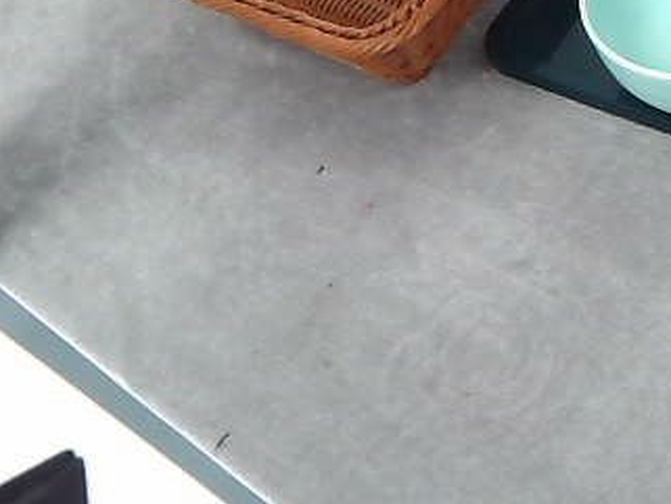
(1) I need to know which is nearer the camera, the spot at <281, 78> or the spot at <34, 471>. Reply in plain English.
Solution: Of the two, the spot at <281, 78> and the spot at <34, 471>, the one nearest the camera is the spot at <34, 471>.
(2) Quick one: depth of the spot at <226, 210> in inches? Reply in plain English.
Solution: The camera is separated from the spot at <226, 210> by 21.0 inches.
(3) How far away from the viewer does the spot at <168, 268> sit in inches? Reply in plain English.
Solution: The spot at <168, 268> appears at a camera distance of 20.7 inches.
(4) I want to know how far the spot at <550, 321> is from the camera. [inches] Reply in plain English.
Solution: Looking through the camera, the spot at <550, 321> is about 16.5 inches away.
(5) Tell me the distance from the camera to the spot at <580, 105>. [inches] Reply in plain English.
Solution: The distance between the lens and the spot at <580, 105> is 18.9 inches.
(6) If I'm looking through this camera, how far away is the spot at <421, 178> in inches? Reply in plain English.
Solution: The spot at <421, 178> appears at a camera distance of 19.4 inches.
